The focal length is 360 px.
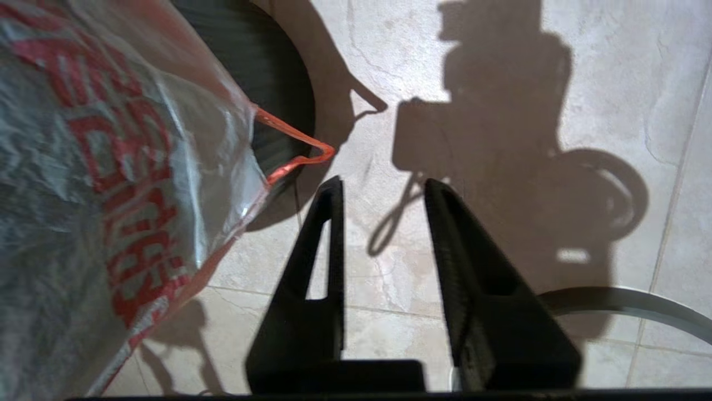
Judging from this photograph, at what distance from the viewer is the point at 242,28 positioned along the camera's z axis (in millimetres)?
258

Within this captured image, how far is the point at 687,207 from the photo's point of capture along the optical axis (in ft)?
0.839

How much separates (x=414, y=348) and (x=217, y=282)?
0.241 metres

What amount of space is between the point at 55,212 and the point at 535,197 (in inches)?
11.70

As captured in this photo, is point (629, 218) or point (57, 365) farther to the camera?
point (629, 218)

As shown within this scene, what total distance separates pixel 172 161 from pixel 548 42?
0.250 metres

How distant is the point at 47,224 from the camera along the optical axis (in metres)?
0.096

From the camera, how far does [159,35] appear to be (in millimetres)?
133

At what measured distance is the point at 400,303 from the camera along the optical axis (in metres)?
0.363

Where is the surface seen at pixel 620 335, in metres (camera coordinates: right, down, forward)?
(0.227, 0.115, 0.305)

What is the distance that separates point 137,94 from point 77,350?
83 millimetres

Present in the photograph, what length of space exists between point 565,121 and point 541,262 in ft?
0.390

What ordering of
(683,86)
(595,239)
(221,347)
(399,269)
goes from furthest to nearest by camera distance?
(221,347) > (399,269) > (595,239) > (683,86)

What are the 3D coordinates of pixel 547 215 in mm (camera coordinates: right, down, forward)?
(155, 12, 291)

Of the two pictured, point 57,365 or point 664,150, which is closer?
point 57,365

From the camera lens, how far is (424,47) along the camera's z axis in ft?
0.889

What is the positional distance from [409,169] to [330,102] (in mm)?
90

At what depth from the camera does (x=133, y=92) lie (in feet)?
0.369

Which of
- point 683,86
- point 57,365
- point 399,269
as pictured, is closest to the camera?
point 57,365

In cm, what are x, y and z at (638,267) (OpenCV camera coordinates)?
(22.4, 5.2, 28.0)

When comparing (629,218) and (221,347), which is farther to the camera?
(221,347)

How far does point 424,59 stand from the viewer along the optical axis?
0.274 metres

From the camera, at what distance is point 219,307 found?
0.441 meters
